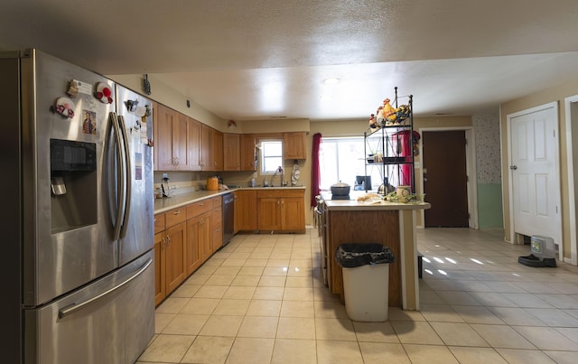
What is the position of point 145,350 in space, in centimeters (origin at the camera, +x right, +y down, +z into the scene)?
(-97, 113, 172)

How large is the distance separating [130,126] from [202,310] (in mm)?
1618

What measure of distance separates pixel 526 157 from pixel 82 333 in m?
5.25

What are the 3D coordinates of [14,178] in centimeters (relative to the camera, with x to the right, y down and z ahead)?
(-113, -1, 105)

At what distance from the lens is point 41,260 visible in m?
1.06

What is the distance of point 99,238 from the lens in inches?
51.4

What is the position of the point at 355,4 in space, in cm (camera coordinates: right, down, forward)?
(34, -92, 132)

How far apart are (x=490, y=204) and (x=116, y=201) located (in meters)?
6.14

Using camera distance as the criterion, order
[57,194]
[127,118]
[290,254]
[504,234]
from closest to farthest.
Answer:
[57,194], [127,118], [290,254], [504,234]

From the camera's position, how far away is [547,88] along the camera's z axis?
3.39 m

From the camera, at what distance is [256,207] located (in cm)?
500

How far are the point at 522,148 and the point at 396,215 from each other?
10.2ft

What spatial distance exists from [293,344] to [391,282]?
39.5 inches

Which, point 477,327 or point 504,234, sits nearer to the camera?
point 477,327

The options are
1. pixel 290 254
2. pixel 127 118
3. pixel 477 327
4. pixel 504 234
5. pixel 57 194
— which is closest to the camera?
pixel 57 194

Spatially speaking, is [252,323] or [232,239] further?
[232,239]

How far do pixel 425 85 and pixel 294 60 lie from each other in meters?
2.21

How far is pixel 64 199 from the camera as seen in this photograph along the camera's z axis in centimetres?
125

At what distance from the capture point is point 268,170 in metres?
5.48

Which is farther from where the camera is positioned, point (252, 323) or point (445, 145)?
point (445, 145)

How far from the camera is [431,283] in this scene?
2.68 metres

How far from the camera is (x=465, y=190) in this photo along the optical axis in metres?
5.22

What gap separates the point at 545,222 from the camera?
11.4 feet
